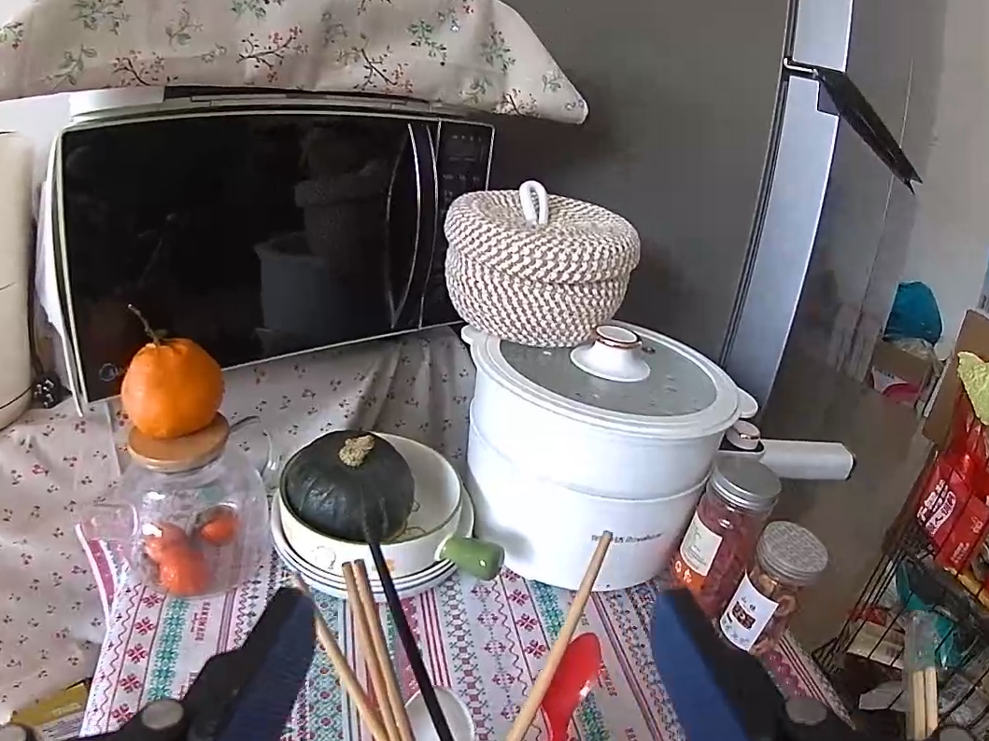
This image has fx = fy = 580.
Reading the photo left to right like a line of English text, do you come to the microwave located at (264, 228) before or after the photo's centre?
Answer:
before
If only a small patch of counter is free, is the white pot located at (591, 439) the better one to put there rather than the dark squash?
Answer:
no
